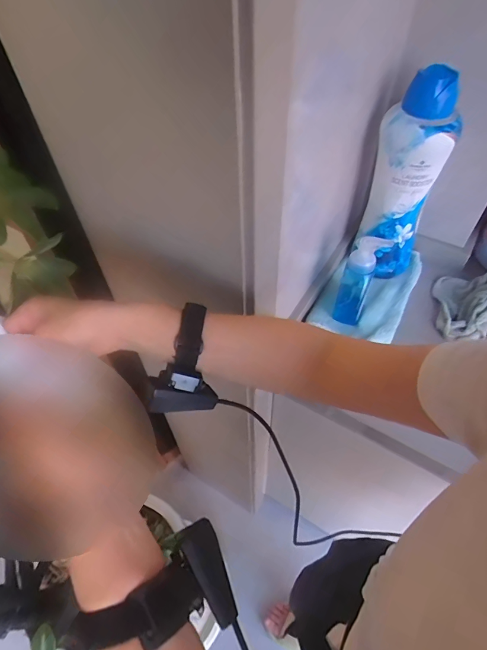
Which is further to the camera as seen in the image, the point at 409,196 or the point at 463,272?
the point at 463,272

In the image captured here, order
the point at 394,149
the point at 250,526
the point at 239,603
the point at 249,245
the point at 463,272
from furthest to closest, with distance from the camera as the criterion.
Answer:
the point at 250,526 > the point at 239,603 > the point at 463,272 > the point at 394,149 > the point at 249,245

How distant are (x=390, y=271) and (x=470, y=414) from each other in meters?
0.49

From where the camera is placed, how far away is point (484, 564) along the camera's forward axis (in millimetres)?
232

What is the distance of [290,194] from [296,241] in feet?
0.28

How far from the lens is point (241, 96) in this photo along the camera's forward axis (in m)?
0.28

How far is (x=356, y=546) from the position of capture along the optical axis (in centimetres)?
58.1

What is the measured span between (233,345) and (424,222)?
58.2cm

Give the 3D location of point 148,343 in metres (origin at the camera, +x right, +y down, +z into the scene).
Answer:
(-0.092, 0.018, 0.379)

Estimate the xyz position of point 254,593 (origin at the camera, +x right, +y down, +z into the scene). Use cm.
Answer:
(3.3, 80.9, 117.6)

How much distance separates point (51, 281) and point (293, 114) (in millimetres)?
436

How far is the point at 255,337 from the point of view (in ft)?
1.26

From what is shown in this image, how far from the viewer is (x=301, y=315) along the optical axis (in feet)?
2.29

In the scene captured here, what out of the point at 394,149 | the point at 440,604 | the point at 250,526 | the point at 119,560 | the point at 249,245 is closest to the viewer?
the point at 440,604

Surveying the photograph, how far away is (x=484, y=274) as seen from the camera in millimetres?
715

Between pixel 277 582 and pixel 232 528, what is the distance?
0.669 feet

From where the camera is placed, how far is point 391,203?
24.97 inches

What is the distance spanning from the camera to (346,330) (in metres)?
0.68

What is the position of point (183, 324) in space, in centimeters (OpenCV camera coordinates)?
(-5.8, 0.0, 38.1)

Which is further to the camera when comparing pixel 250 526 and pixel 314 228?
pixel 250 526

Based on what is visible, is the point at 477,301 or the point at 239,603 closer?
the point at 477,301

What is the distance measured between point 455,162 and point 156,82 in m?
0.66

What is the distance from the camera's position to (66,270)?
425 millimetres
